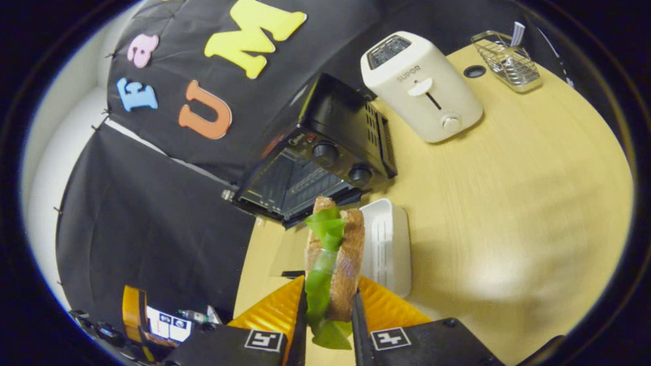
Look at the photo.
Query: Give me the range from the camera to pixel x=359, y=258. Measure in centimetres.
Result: Roughly 10.7 centimetres.
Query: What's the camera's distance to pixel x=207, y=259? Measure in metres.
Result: About 1.129 metres.
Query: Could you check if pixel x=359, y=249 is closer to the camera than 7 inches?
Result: Yes
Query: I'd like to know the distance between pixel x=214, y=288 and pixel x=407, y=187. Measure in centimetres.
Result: They're about 136.6 centimetres apart.
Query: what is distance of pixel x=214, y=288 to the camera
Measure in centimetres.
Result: Around 103.2 centimetres.
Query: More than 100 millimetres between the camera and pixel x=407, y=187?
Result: Yes
